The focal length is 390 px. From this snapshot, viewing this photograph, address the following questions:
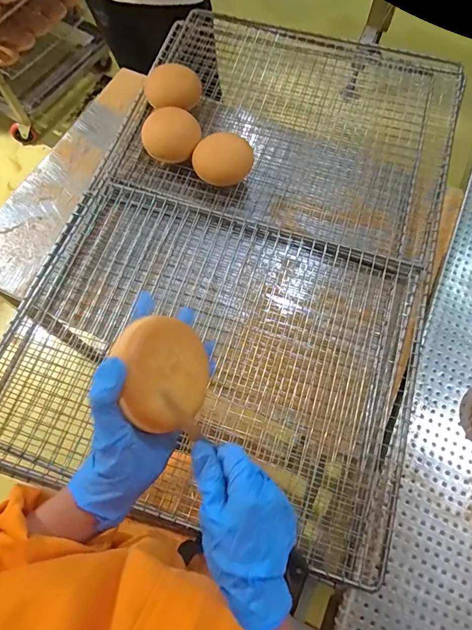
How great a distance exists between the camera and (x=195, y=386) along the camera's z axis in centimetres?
34.6

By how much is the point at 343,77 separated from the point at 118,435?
0.762m

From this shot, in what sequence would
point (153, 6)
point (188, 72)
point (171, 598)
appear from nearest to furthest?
point (171, 598) < point (188, 72) < point (153, 6)

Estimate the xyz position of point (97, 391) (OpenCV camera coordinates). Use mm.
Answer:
(-104, 58, 291)

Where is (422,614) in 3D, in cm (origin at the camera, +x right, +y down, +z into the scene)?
(22.3, 35.7, 46.3)

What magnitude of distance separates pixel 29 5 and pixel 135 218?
1.420 metres

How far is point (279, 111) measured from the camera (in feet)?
2.357

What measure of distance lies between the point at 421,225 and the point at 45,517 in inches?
25.12

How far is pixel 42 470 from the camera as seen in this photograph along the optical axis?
49.9 cm

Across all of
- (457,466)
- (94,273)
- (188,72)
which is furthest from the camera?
(188,72)

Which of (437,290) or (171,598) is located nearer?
(171,598)

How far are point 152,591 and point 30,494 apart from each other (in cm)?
18.6

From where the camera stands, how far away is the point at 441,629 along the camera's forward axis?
1.509 ft

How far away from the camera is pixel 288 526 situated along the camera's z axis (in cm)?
31.7

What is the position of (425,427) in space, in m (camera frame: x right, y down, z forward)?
(0.262, 0.155, 0.535)

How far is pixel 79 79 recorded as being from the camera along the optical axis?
5.794 ft

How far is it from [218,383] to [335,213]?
0.349m

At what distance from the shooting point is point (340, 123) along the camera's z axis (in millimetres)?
712

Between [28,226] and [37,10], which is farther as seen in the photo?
[37,10]

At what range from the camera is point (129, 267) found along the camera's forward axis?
613 millimetres

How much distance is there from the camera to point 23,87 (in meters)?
1.607

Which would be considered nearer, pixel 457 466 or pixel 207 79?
pixel 457 466

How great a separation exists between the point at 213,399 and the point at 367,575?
28.1cm
